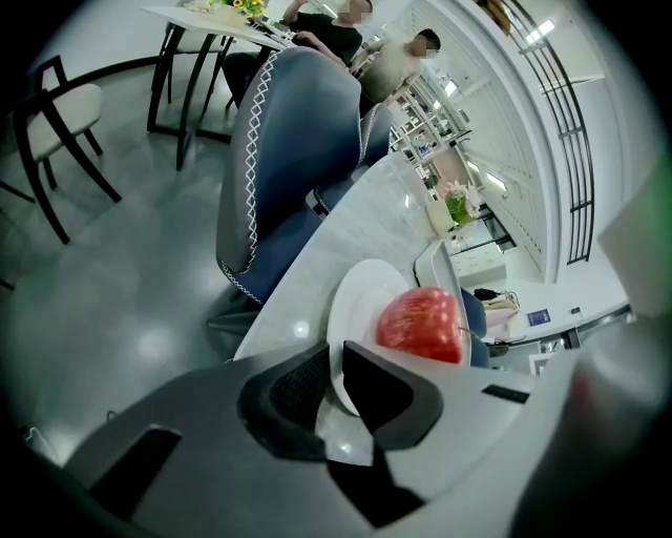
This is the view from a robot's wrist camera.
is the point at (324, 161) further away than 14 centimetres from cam yes
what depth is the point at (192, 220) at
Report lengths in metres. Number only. 0.683
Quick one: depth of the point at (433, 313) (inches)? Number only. 4.4
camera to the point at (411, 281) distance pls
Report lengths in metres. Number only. 0.243
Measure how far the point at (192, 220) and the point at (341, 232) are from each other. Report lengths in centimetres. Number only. 96.9
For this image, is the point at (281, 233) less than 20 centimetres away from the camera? no
